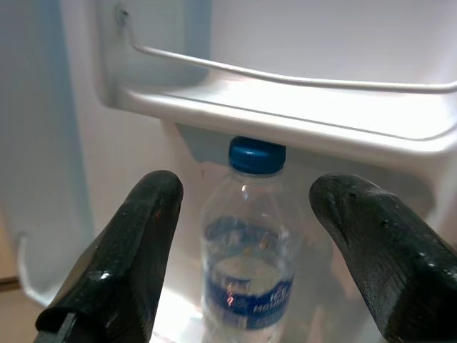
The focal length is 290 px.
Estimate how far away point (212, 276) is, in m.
0.171
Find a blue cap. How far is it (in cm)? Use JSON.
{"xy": [251, 156], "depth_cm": 14.1}
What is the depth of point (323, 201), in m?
0.097
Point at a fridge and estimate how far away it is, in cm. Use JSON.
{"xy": [119, 91], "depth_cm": 16.2}
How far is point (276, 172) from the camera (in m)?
0.148
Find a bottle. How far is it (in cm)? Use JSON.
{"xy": [250, 235], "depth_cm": 15.5}
